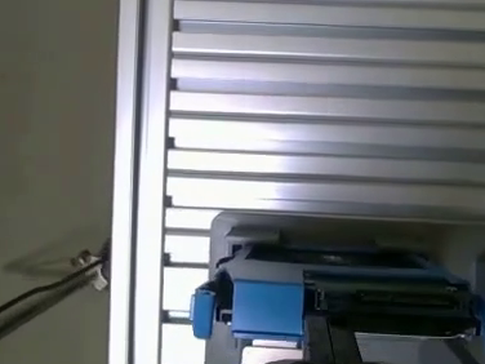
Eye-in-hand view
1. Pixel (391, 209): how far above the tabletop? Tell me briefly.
Its height is 0.000 m.
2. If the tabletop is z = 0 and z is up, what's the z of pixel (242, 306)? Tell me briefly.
Its height is 0.160 m.
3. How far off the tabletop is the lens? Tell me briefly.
It's 0.348 m up.
